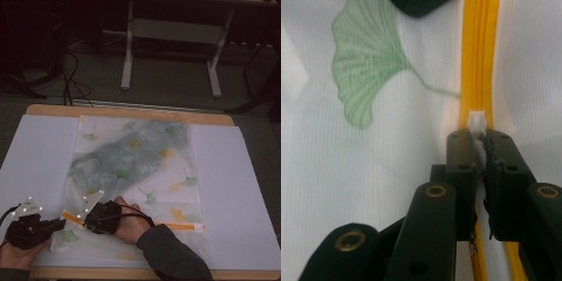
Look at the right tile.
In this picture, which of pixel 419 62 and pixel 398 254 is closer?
pixel 398 254

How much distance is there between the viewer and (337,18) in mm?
142

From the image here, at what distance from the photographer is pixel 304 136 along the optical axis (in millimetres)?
132

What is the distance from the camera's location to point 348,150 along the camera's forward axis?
132 millimetres

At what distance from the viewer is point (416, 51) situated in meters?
0.137

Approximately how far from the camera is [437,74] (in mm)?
112

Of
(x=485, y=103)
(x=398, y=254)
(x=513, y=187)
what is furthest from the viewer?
(x=485, y=103)

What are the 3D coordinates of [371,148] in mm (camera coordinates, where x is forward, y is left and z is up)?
(129, 24, -4)

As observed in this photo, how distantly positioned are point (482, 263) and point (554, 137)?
6.3 centimetres

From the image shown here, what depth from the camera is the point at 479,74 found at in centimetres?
10.4

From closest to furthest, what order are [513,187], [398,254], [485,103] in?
[398,254], [513,187], [485,103]

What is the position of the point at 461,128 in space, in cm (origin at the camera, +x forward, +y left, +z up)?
(10.3, -1.7, 0.5)

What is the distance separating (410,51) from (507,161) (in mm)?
88

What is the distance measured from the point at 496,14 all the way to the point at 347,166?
10.0 centimetres

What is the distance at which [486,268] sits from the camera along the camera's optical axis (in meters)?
0.095

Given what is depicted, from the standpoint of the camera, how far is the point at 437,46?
121 millimetres

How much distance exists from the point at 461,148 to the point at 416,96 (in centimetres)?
3.9

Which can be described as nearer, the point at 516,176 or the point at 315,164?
the point at 516,176

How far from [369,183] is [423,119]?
41mm

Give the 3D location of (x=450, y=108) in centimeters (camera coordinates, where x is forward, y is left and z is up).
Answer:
(10.7, -1.2, 1.4)

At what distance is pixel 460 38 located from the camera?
10.7cm

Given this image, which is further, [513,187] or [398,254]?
[513,187]

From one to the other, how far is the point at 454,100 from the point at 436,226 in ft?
0.204
